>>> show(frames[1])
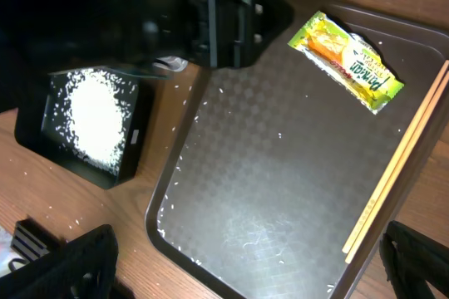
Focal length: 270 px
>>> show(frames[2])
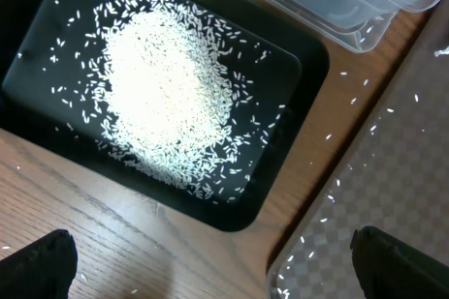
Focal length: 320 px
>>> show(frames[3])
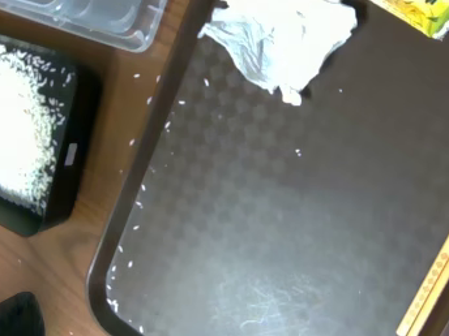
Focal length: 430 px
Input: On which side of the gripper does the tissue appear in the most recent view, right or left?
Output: right
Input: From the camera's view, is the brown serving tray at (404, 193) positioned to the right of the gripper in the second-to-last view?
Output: yes
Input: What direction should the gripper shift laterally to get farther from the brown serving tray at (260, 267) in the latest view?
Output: left
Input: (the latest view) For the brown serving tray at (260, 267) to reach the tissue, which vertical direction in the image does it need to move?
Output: up
